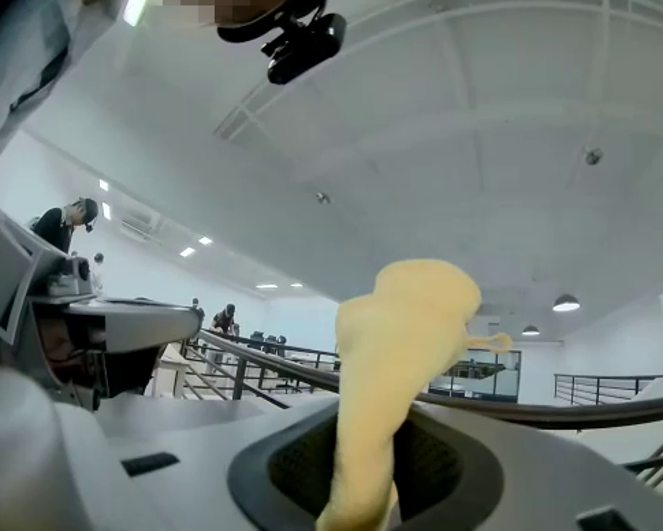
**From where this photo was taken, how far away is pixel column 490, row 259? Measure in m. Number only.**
3.54

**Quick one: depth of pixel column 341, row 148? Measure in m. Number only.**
2.64

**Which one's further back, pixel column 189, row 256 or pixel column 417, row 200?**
pixel column 189, row 256

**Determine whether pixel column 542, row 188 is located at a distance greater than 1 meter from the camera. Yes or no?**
Yes

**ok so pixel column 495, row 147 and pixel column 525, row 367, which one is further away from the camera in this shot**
pixel column 525, row 367

